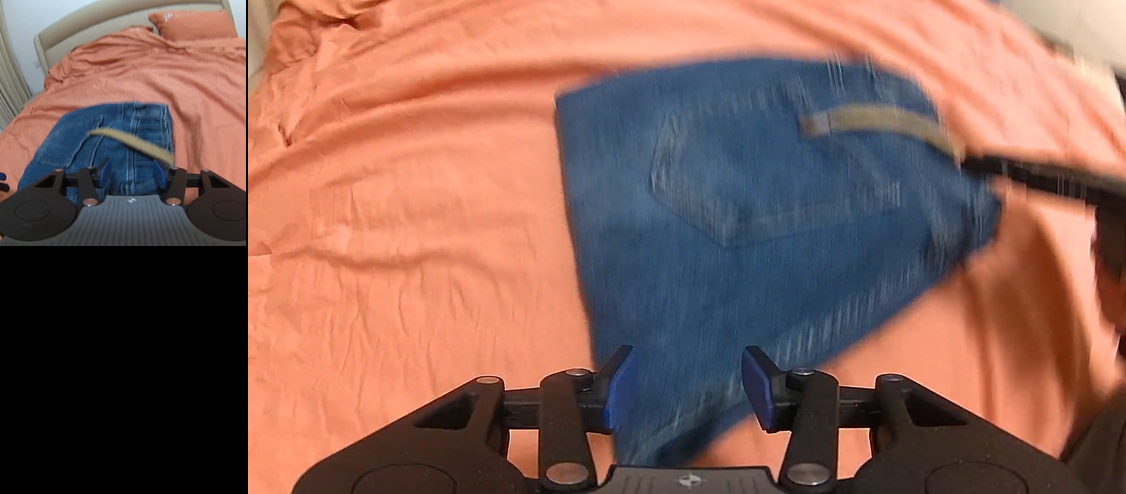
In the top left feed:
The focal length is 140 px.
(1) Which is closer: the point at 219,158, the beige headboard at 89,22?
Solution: the point at 219,158
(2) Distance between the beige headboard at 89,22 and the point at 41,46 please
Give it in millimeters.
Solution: 565 millimeters
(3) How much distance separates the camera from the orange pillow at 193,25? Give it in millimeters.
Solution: 659 millimeters
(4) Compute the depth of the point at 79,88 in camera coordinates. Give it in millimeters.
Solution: 579 millimeters
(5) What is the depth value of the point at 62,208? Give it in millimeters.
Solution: 49 millimeters
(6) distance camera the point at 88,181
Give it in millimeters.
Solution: 75 millimeters
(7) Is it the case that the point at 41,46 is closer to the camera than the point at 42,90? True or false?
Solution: true
